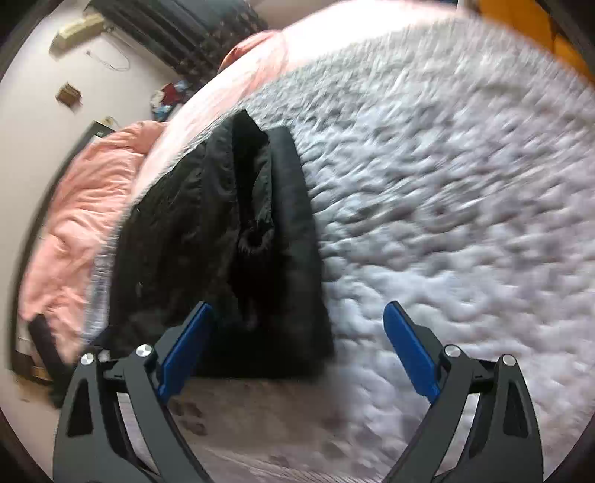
distant one of point (380, 368), point (262, 52): point (262, 52)
distant one of point (326, 213), point (290, 254): point (326, 213)
distant one of point (225, 107), point (369, 200): point (225, 107)
distance from camera to point (188, 413): 201 millimeters
